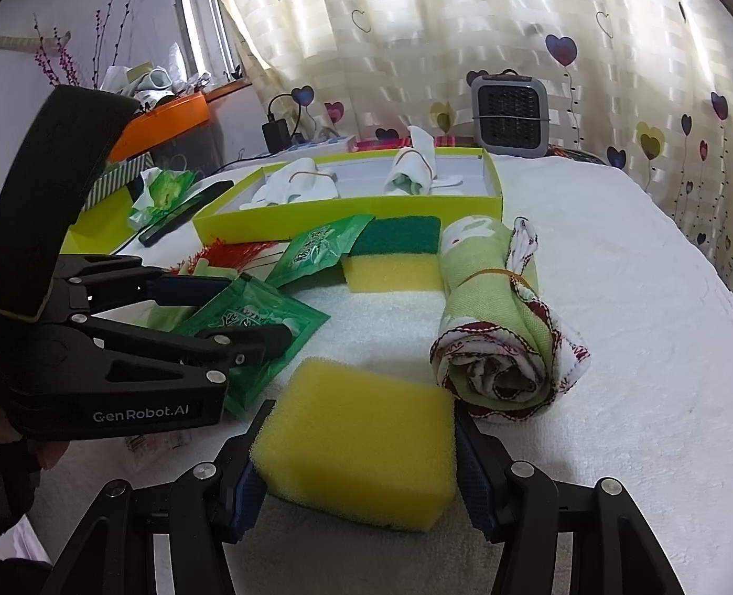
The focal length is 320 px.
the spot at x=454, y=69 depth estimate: 18 in
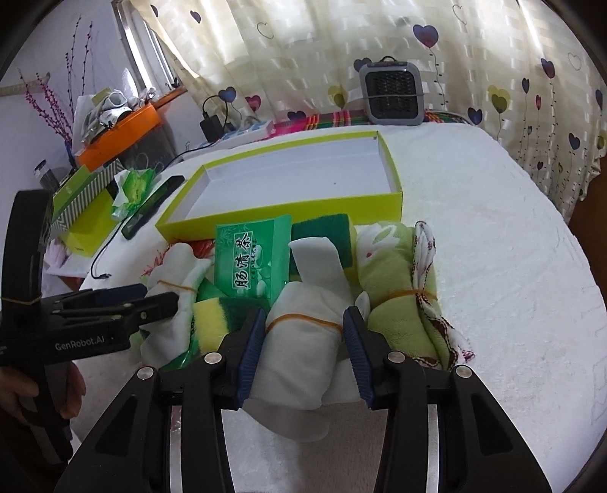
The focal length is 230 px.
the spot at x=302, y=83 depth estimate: 18 in
